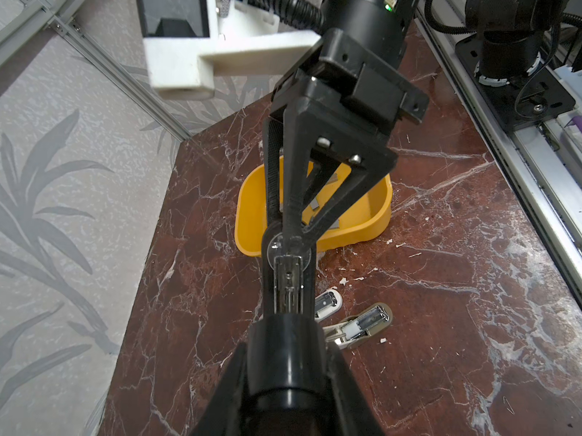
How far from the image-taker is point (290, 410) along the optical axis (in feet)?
0.210

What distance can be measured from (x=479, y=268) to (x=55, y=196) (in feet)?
2.424

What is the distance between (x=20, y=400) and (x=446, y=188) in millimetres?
727

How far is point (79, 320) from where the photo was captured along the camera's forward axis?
488 mm

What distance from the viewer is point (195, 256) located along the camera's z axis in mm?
520

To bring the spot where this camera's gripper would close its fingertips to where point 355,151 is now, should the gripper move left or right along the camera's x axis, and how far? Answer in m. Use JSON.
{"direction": "right", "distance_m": 0.037}

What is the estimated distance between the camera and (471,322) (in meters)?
0.260

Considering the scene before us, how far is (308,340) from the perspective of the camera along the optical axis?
7.5 centimetres

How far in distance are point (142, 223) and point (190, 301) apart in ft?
0.981

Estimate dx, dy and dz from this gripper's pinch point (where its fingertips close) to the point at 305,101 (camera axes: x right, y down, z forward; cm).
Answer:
(0.8, -10.4, 2.5)

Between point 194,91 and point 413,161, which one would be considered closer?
point 194,91

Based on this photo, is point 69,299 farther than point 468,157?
Yes

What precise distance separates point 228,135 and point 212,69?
57.6 cm

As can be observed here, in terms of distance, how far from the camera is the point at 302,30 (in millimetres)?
137

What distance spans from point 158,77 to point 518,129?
1.364 ft

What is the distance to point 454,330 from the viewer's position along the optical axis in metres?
0.264

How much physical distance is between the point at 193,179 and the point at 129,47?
0.349m

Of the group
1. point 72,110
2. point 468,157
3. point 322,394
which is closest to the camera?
point 322,394

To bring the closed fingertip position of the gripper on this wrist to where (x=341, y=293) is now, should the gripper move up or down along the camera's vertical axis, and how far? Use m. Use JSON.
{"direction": "down", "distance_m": 0.047}

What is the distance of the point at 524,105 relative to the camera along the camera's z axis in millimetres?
319

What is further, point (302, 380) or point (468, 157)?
point (468, 157)

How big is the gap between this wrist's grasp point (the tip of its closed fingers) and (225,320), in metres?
0.355

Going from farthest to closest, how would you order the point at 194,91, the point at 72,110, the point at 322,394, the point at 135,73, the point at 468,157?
the point at 135,73 > the point at 72,110 > the point at 468,157 > the point at 194,91 > the point at 322,394

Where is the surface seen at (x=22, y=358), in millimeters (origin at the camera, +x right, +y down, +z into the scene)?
(-452, 220, 410)

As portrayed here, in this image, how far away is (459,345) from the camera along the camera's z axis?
0.842 ft

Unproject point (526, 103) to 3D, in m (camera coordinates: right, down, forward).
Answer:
(0.307, -0.139, 0.318)

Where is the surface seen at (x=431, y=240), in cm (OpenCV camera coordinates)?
(17.9, 2.7, 31.3)
